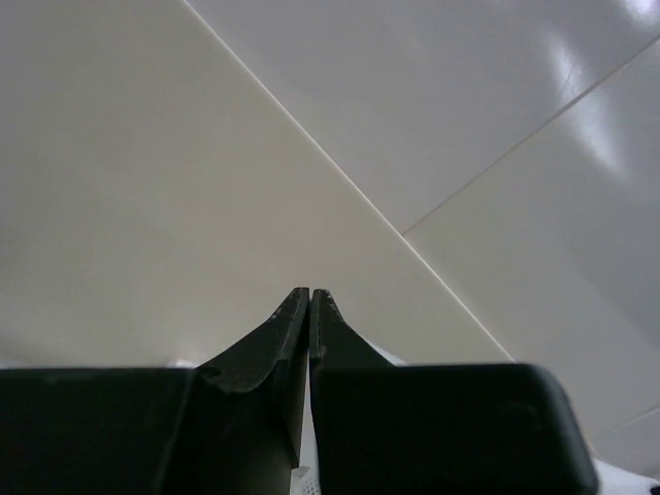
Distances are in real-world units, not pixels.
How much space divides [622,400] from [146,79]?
133.9 cm

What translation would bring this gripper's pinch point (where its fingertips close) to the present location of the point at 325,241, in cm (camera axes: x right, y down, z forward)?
(0.9, -3.3, 43.1)

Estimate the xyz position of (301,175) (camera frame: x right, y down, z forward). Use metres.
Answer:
(-0.027, -0.100, 0.519)

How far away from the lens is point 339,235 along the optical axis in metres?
0.582

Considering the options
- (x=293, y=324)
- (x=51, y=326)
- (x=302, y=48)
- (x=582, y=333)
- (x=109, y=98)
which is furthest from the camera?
(x=582, y=333)

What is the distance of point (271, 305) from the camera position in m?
0.622

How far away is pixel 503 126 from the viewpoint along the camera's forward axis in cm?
56.5

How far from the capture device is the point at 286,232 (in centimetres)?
55.5

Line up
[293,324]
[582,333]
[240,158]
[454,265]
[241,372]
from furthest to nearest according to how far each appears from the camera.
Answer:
[582,333] > [454,265] > [240,158] > [293,324] > [241,372]

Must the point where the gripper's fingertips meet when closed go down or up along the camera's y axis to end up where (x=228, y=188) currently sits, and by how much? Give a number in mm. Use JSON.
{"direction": "up", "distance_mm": 97}

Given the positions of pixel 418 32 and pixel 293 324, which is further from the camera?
pixel 418 32

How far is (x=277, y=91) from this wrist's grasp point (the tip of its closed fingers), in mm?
383

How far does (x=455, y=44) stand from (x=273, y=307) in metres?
0.438

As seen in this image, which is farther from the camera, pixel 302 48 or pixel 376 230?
pixel 376 230

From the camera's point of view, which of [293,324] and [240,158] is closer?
[293,324]

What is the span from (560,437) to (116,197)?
1.712ft

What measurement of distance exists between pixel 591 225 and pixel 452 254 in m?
0.256

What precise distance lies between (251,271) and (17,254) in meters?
0.289

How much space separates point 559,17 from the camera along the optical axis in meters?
0.499

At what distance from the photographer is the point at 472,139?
0.568 metres

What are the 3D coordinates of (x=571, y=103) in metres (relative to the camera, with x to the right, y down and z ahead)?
(0.353, -0.212, 0.563)

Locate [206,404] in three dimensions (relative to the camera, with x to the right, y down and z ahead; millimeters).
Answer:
(-11, 14, 38)

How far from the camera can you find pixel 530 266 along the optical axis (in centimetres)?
72.3

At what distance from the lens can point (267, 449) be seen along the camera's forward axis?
62mm

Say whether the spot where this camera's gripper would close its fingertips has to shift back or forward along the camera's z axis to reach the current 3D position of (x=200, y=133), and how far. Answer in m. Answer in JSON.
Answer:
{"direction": "forward", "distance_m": 0.309}

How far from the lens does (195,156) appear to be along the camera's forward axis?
470 millimetres

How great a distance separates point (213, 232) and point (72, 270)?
189 mm
